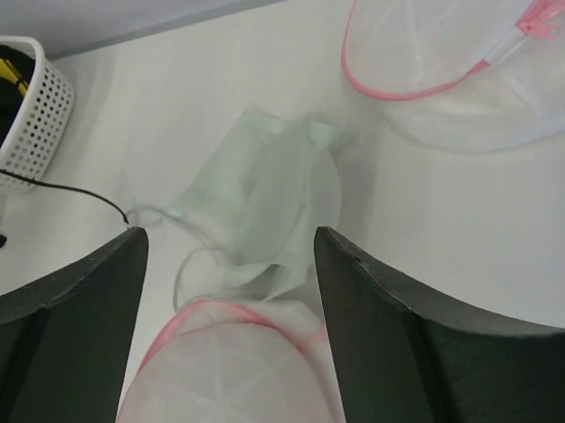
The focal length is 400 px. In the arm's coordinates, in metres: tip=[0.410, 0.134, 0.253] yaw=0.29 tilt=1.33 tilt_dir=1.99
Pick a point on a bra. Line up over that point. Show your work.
Bra: at (271, 193)
Spot straight below the gripper: (356, 304)
Offset right in the image ≈ -0.071 m
Offset up in the image ≈ 0.111 m
Image right, in the arm's axes = (cos(yaw), sin(yaw)) = (cos(0.29), sin(0.29)) = (0.958, 0.286)
Image up, in the arm's axes = (-sin(yaw), cos(yaw)) = (-0.286, 0.958)
Move = offset right × image right + offset up × image up = -0.071 × (0.958, 0.286) + 0.111 × (-0.286, 0.958) = (-0.100, 0.086) m
New position = tip + move = (0.410, 0.134) + (-0.100, 0.086) = (0.310, 0.220) m
Length of the move = √((-0.100)² + 0.086²) = 0.132 m
Lined up before the move (within 0.02 m)? 0.132 ≥ 0.02, so no
